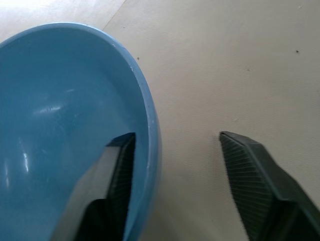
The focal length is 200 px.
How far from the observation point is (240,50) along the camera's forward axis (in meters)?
0.125

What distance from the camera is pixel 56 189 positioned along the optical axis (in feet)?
0.450

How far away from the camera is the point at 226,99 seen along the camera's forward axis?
0.117 m

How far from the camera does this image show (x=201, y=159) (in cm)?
10.9

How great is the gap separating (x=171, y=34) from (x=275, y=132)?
4.03 inches

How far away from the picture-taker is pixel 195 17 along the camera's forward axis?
149 mm

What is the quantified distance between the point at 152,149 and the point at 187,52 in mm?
86

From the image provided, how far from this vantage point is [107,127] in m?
0.133

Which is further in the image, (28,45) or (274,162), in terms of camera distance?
(28,45)

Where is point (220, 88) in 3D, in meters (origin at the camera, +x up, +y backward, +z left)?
(0.020, -0.121, -0.037)

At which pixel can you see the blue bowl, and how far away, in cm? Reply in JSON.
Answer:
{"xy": [59, 130], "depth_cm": 14.1}

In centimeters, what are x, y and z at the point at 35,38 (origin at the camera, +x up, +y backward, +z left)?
(5.2, -12.4, 7.9)

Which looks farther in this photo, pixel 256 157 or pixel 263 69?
pixel 263 69

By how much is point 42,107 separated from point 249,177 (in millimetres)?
146

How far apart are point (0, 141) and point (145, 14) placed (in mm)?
155

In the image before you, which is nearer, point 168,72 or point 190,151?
point 190,151

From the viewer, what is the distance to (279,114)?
103 mm

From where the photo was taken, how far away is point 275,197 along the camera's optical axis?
0.061 m
